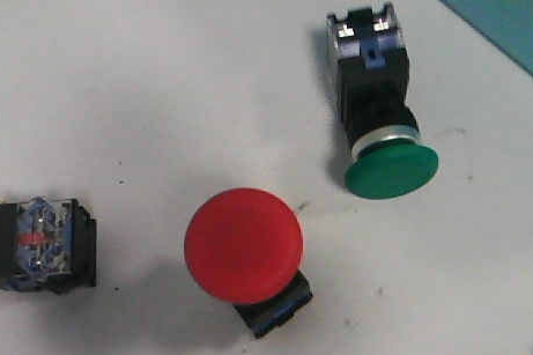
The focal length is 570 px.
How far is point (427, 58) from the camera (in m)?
0.271
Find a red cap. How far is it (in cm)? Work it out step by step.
Position in the image: (244, 236)
Edges: (185, 246), (302, 246)
Span in pixels = 302 − 185 = 117 px
Real span ≈ 3.7 cm
Distance from the camera = focal length × real span ÷ span in pixels = 570 × 3.7 ÷ 117 = 18.0 cm
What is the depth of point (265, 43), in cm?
28.5
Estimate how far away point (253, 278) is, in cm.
17.6
